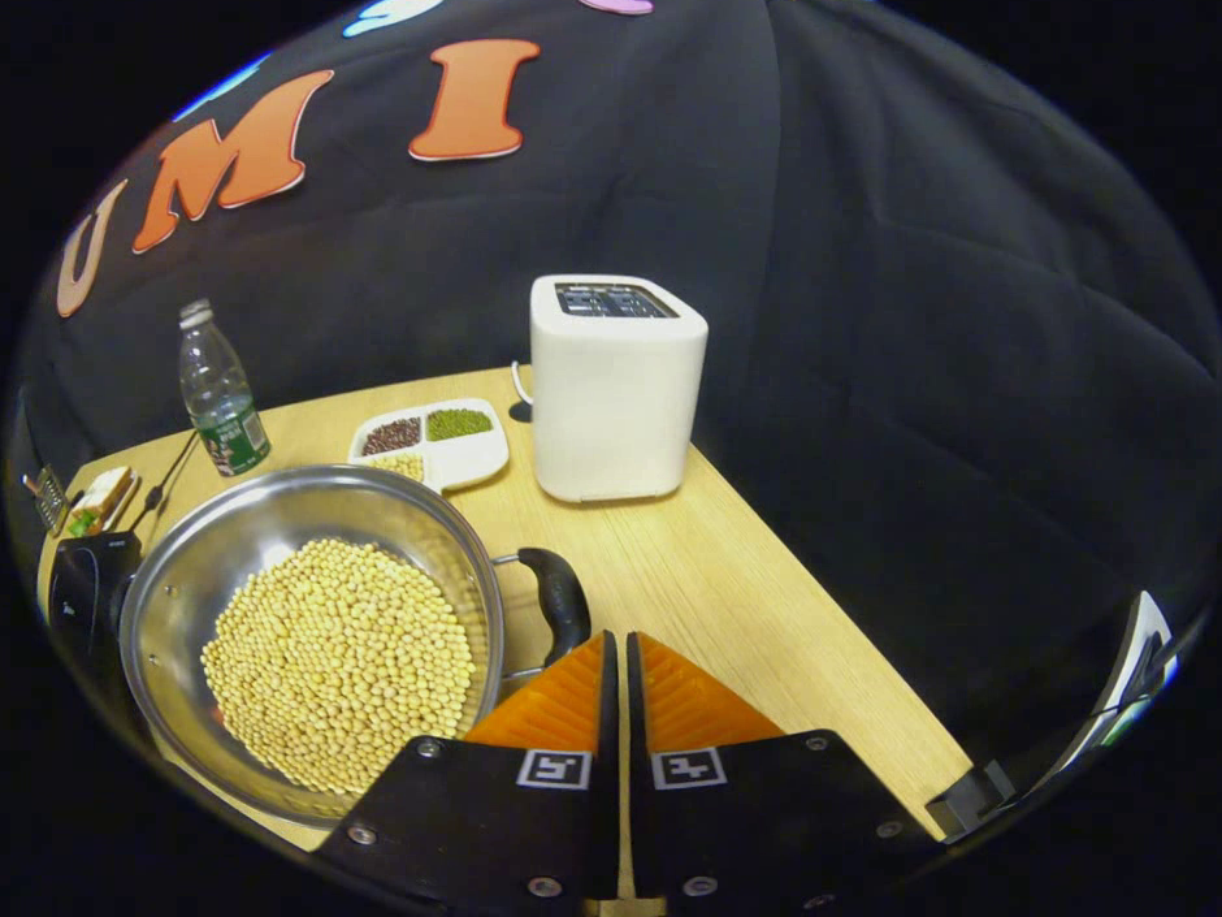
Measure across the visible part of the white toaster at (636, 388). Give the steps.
Physical size: about 12.1 cm
Opposite edges: (532, 388), (698, 388)
Size in the image = 698 - 532 = 166 px
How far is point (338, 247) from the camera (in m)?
0.437
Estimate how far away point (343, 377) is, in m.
0.568
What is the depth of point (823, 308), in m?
0.609
